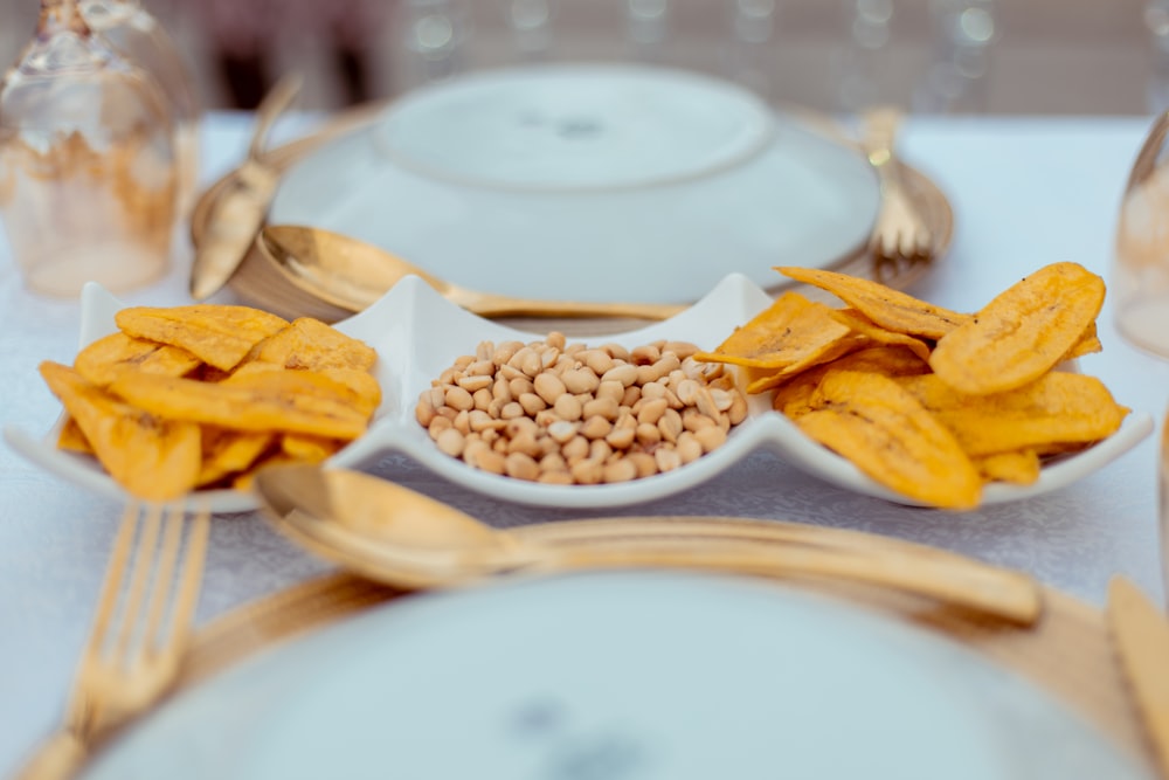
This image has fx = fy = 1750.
In camera coordinates, the pile of peanuts has a depth of 0.57m.
The depth at the golden plantain slice at (253, 401) is 0.54m.
Of the two, the white ceramic plate at (590, 183) and the gold spoon at (547, 547), the farther is the white ceramic plate.
The distance between the camera and the gold fork at (896, 200) comes out to 0.75m.
The estimated depth of pixel (269, 641) from the camera is 0.48m.
The vector from the pile of peanuts at (581, 409) to the gold fork at (896, 200) has a length of 0.24m.
